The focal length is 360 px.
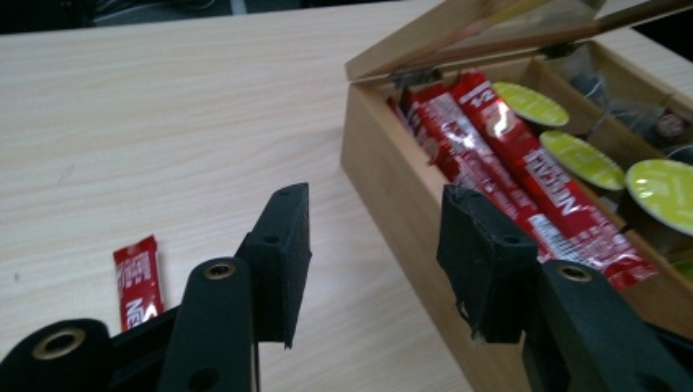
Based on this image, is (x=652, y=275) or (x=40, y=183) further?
(x=40, y=183)

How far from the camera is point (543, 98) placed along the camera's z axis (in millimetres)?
243

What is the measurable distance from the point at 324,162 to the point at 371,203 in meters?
0.061

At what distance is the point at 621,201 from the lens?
0.640 ft

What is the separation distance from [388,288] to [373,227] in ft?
0.148

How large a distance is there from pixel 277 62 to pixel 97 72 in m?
0.168

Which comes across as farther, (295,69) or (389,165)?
(295,69)

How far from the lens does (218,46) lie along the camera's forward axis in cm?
37.9

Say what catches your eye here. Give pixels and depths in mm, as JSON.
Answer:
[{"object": "loose red packet", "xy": [138, 276], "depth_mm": 201}, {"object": "box wall", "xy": [393, 178], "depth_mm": 207}]

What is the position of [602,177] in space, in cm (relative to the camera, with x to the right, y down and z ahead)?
(14.1, -1.1, 19.4)

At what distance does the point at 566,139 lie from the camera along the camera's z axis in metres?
0.217

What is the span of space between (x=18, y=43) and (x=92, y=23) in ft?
5.252

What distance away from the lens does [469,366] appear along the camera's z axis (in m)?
0.184

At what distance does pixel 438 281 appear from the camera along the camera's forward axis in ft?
0.624

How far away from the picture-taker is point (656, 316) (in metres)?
0.167

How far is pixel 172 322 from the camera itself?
0.067 m

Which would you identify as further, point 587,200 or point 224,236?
point 224,236

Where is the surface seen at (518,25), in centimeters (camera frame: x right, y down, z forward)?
(10.9, -10.9, 22.4)
